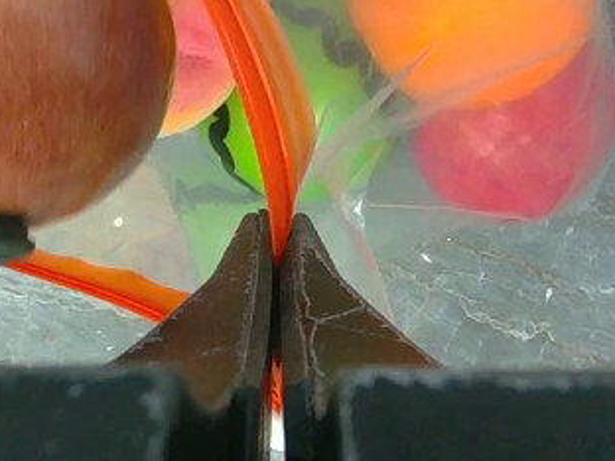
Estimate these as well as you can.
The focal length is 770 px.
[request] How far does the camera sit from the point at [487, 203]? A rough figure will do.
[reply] 353 mm
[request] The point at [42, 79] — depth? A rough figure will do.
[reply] 107 mm
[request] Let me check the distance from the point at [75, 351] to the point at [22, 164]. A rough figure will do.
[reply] 303 mm
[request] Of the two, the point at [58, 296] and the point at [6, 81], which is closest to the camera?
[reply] The point at [6, 81]
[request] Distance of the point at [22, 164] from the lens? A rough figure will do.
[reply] 111 mm
